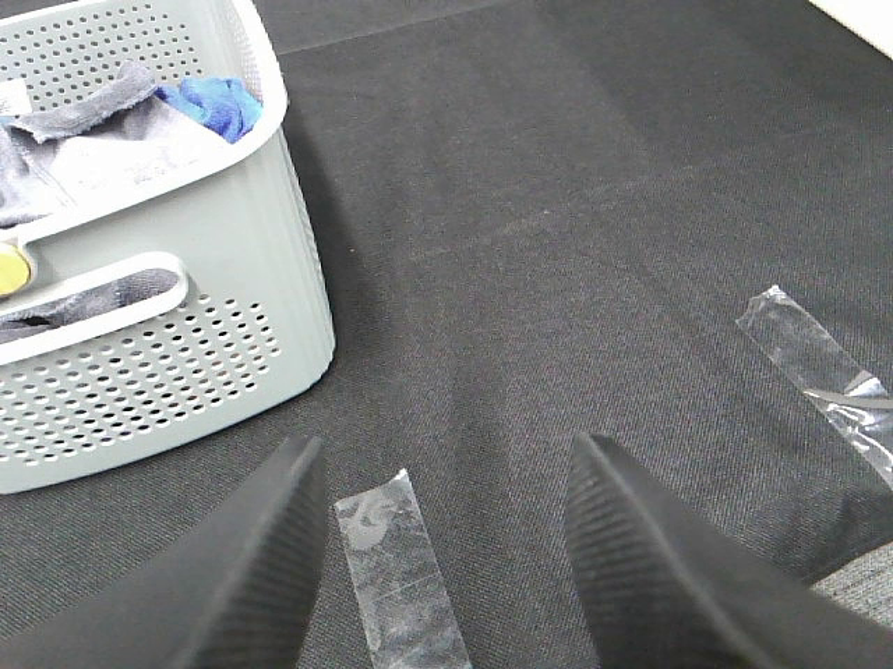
In gripper-forward terms, how far away is the grey perforated basket @ <211, 266> from the tips? Give it in centimeters. Roughly is fine. Write numbers in words.
Answer:
Twenty-one centimetres
need to line the fingers up with the grey perforated basket @ <211, 266>, which way, left or right?
Answer:
Left
